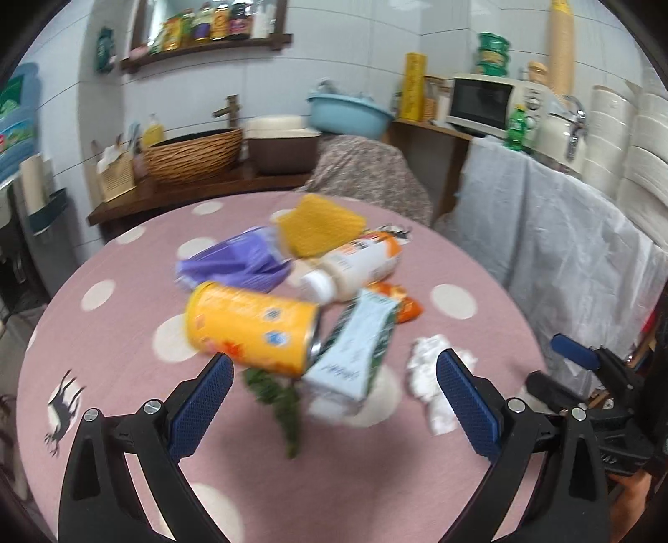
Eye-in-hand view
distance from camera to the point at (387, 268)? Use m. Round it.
0.31 metres, roughly.
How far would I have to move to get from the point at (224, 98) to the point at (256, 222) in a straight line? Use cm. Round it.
Best guess: 85 centimetres.
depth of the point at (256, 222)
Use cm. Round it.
That's 46 centimetres.
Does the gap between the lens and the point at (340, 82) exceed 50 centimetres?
Yes
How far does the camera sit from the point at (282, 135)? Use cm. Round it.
64 centimetres from the camera.
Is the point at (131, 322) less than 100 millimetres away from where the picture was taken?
No
